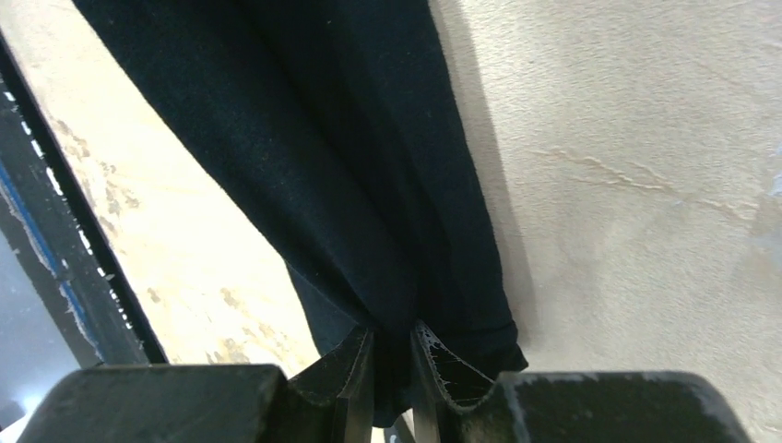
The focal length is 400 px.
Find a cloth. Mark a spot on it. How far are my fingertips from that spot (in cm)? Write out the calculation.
Where the fingertips would meet: at (391, 325), depth ~ 14.6 cm
Cloth: at (323, 138), depth ~ 13.5 cm
Ahead = object depth - fingertip depth = 13.5 - 14.6 = -1.1 cm
Right of the fingertips ~ -2.3 cm
Down from the fingertips ~ -6.5 cm
Total distance = sqrt(ahead**2 + right**2 + down**2) = sqrt((-1.1)**2 + (-2.3)**2 + (-6.5)**2) = 7.0 cm
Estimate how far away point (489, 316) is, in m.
0.15
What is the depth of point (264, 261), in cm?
21.4
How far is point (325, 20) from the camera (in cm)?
13.0
